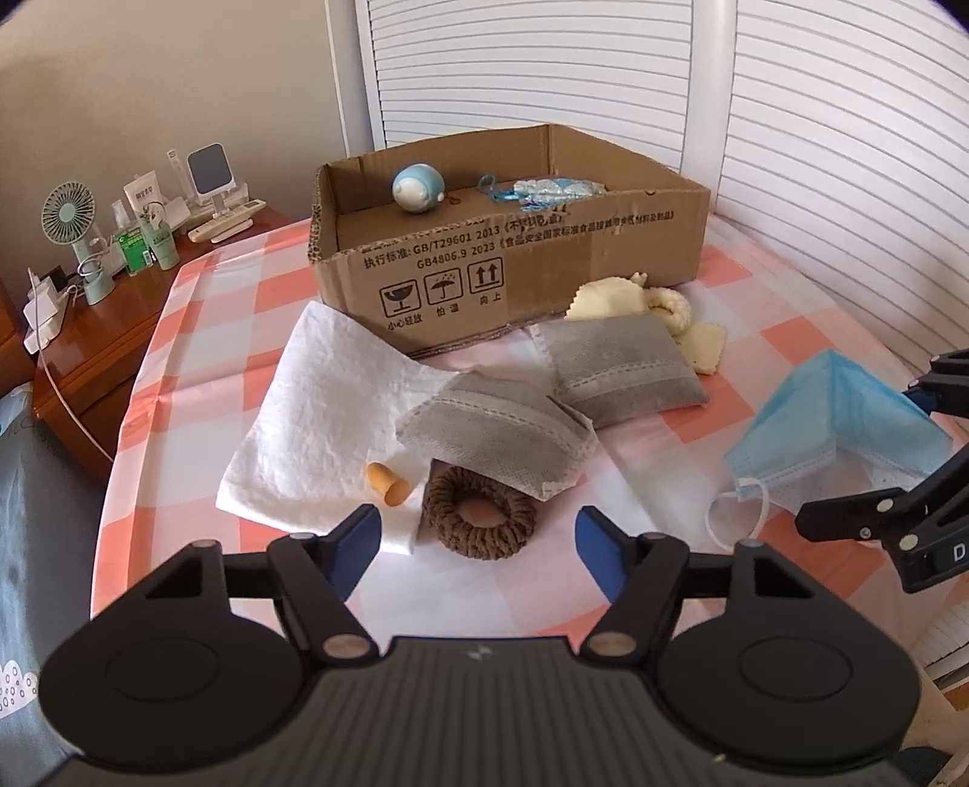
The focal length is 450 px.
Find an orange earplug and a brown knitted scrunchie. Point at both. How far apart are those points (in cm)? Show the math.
Orange earplug: pixel (392, 487), depth ≈ 18.8 cm
Brown knitted scrunchie: pixel (455, 485), depth ≈ 19.0 cm
Gap across the image ≈ 2.7 cm
Depth gap = 19.0 − 18.8 = 0.2 cm
Total distance = √(gap across the image² + depth gap²) = √(2.7² + 0.2²) = 2.7 cm
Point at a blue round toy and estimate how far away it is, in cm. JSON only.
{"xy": [418, 184], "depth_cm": 35.6}
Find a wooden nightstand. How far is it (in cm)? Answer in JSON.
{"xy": [99, 348], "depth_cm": 41.9}
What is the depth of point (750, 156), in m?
0.366
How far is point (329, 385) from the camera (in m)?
0.213
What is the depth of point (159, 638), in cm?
4.9
